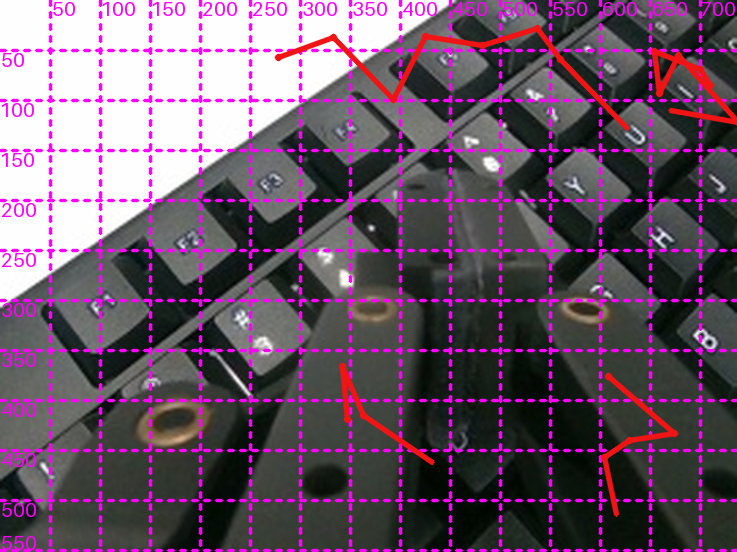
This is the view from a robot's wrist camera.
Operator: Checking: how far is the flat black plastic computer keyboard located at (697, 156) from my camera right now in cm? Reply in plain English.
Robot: It's roughly 12.2 cm from the lens.
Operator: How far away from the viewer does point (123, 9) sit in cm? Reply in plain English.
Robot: It's 16.2 cm away.
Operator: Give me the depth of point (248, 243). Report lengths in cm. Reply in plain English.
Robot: Point (248, 243) sits about 11.4 cm away.
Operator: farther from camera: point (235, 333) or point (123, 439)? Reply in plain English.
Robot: It's point (235, 333).
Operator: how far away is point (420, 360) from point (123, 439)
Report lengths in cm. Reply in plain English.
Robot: Roughly 3.2 cm.
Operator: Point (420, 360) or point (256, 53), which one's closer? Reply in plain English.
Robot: Point (420, 360), I think.
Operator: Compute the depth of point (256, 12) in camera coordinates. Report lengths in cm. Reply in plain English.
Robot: The depth is 16.2 cm.
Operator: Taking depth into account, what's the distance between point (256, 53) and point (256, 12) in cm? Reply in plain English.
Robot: Looks like 1.4 cm.
